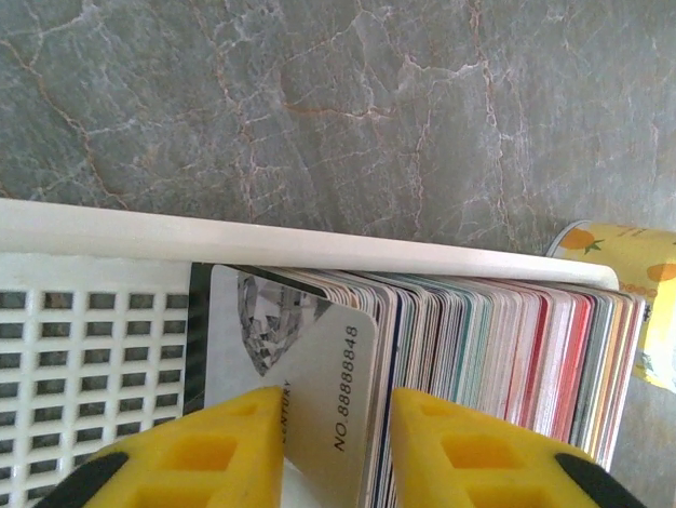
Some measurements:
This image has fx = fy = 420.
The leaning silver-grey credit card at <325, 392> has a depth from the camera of 8 cm.
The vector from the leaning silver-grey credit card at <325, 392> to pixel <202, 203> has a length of 7 cm.
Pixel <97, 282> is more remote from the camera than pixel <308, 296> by 2 cm.
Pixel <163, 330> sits 12 cm from the camera.
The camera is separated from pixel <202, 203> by 12 cm.
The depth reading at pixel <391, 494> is 9 cm.
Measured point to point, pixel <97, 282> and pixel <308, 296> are 6 cm apart.
